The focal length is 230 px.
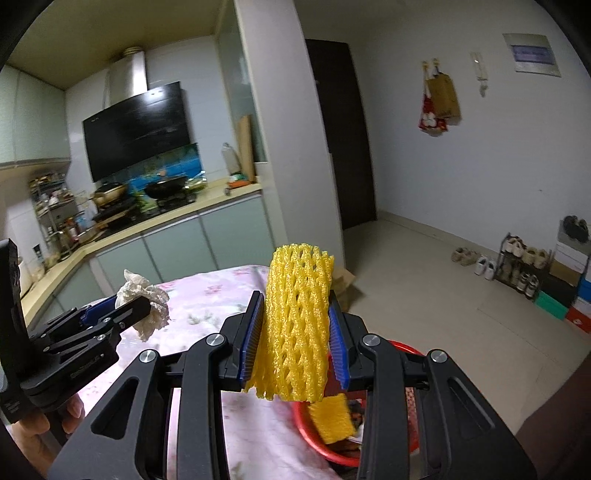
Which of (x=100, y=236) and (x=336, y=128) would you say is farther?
(x=336, y=128)

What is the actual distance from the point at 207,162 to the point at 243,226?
2.291ft

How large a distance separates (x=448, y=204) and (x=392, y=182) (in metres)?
0.663

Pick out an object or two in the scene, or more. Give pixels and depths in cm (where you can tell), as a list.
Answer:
- shoe rack (521, 270)
- red basket (317, 441)
- yellow foam fruit net (297, 325)
- tiled floor (425, 281): 133.7 cm

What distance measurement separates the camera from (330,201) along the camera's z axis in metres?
1.164

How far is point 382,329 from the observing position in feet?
3.596

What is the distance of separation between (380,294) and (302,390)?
1.413m

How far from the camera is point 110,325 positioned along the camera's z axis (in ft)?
0.362

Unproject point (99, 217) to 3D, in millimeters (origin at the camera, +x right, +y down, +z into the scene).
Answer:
(-1220, -159, 1031)

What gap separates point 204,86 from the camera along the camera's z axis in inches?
53.14

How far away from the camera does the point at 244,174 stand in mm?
1339

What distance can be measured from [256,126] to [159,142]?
827 mm

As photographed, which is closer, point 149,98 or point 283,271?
point 283,271

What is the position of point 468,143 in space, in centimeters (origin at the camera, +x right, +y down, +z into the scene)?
(128.1, -72.7, 117.1)

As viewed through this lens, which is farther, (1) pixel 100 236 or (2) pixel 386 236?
(2) pixel 386 236

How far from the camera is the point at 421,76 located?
1.232 m

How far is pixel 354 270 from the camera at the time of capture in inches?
64.88

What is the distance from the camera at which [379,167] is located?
85.34 inches
